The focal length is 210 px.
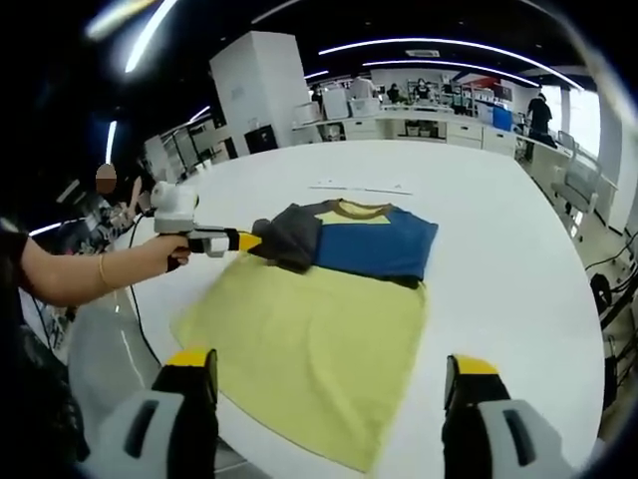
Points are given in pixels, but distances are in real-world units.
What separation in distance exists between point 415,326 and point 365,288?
0.287ft

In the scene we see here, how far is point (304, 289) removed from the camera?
11.97 inches

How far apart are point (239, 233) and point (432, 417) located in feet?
1.179

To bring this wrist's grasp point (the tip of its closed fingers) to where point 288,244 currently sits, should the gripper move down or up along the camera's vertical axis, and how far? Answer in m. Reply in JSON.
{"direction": "up", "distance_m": 0.076}

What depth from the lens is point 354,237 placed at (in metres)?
0.367

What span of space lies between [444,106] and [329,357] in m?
5.821

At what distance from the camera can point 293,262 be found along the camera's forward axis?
13.83 inches

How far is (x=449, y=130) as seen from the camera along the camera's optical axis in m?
1.557

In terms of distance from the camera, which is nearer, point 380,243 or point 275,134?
point 380,243

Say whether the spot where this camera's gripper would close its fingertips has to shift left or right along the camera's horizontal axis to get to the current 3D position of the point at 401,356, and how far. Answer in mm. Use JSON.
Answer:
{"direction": "right", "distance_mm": 68}

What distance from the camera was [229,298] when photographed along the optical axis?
0.318m

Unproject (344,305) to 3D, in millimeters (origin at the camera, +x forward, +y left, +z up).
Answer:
(269, -21, -63)

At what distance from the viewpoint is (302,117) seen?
7.311 feet

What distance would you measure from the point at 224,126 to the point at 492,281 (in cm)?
367.8

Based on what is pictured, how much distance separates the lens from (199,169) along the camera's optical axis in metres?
1.435

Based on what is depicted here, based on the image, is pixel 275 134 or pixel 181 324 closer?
pixel 181 324

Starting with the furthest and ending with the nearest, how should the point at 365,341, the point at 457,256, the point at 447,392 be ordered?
1. the point at 457,256
2. the point at 365,341
3. the point at 447,392

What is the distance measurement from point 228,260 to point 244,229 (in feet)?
0.380

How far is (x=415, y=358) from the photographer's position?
0.644ft

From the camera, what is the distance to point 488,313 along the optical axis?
0.206 m

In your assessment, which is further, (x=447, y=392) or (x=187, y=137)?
(x=187, y=137)

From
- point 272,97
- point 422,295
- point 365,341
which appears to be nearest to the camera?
point 365,341

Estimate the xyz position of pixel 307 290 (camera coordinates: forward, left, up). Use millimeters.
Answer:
(302, 30, -49)

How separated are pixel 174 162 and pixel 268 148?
4351mm

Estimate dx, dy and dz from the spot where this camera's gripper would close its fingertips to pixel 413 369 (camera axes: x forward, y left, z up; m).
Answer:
(0.060, -0.079, -0.064)

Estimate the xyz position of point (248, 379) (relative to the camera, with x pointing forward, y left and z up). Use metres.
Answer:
(0.210, 0.096, -0.148)

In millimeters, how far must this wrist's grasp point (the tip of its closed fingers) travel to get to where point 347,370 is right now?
102
